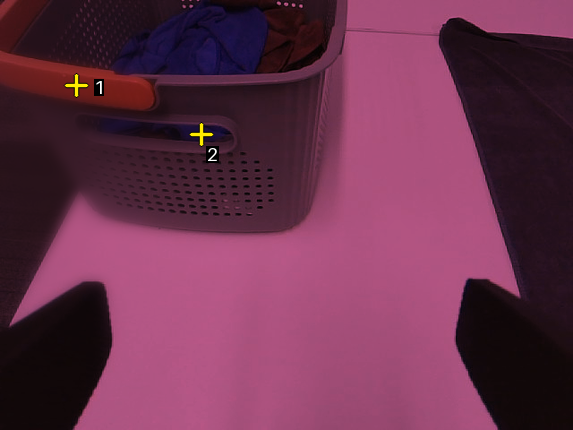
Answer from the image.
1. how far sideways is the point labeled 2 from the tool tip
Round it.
Something like 8 centimetres left.
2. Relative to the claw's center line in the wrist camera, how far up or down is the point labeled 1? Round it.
Jog 4 centimetres up.
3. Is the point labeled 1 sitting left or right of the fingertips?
Left, judging by the image.
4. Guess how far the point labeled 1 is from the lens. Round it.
I'd say 29 centimetres.
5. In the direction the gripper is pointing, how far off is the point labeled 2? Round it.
33 centimetres from the fingertips.
